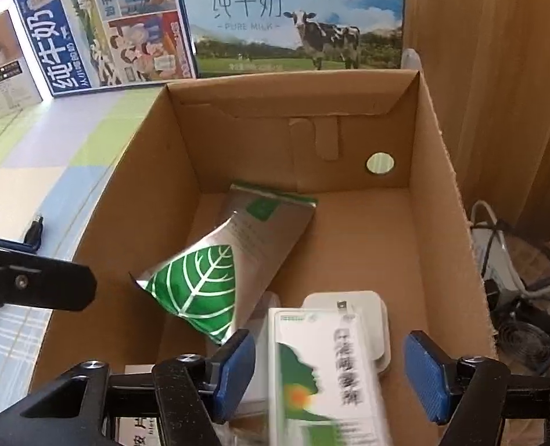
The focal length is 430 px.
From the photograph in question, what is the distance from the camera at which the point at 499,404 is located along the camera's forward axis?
70 millimetres

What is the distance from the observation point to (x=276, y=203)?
0.38 metres

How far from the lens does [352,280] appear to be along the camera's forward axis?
1.139ft

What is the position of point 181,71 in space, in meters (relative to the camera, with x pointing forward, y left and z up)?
(0.582, 0.136, 0.214)

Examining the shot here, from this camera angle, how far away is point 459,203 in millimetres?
215

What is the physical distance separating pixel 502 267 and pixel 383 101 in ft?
1.37

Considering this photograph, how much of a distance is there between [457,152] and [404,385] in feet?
1.89

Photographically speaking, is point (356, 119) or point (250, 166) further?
point (250, 166)

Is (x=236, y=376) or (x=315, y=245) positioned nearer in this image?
(x=236, y=376)

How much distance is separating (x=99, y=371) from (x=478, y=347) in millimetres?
160

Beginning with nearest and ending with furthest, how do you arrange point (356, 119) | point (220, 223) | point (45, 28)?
point (356, 119) → point (220, 223) → point (45, 28)

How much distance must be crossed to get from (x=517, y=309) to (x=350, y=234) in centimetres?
35.5

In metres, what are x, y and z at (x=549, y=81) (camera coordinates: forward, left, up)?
(0.587, -0.444, 0.241)

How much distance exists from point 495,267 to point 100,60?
685 millimetres

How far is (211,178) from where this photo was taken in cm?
41.9

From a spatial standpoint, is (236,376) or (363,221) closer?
(236,376)

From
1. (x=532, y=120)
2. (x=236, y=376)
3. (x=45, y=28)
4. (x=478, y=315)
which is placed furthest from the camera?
(x=532, y=120)

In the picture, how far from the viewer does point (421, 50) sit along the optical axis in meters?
0.61

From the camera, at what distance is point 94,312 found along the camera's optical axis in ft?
0.80

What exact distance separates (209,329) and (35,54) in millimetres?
576

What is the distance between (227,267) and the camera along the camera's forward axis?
0.29 m

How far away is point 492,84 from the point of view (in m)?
0.62

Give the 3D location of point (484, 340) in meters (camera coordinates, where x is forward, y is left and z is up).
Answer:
(0.166, -0.089, -0.051)
